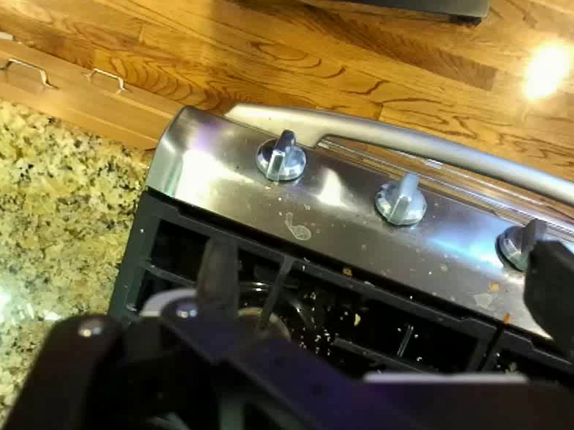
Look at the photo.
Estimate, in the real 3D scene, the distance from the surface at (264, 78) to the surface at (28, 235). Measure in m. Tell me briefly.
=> 1.0 m
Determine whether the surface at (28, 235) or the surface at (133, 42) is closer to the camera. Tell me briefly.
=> The surface at (28, 235) is closest.
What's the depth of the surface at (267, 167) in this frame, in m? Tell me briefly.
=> Close to 0.5 m.
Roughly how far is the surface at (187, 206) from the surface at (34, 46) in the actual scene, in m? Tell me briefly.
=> The distance is about 1.2 m.
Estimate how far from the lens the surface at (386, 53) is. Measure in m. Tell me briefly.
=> Depth: 1.4 m.
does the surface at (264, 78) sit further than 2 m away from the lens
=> nope
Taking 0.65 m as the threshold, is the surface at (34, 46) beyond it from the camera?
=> yep
